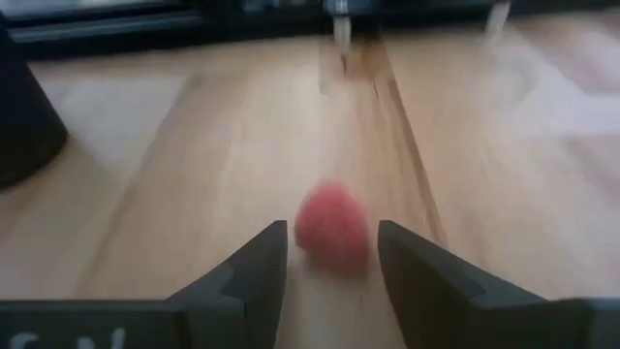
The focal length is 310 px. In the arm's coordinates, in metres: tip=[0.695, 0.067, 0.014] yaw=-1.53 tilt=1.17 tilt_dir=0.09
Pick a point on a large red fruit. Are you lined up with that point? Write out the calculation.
Large red fruit: pixel (330, 222)
Going straight down, the gripper lands at: (339, 237)
Offset right in the image ≈ -0.003 m
Offset up in the image ≈ 0.005 m
Image right, in the arm's axes = (cos(yaw), sin(yaw)) = (cos(-1.53), sin(-1.53)) = (0.041, -0.999)
Image up, in the arm's axes = (-sin(yaw), cos(yaw)) = (0.999, 0.041)
Move = offset right · image right + offset up · image up = -0.003 · (0.041, -0.999) + 0.005 · (0.999, 0.041) = (0.005, 0.003) m
Target = tip + move = (0.695, 0.067) + (0.005, 0.003) = (0.700, 0.070) m
Distance to move = √(0.005² + 0.003²) = 0.006 m
Lined up (within 0.02 m)? 0.006 < 0.02, so yes
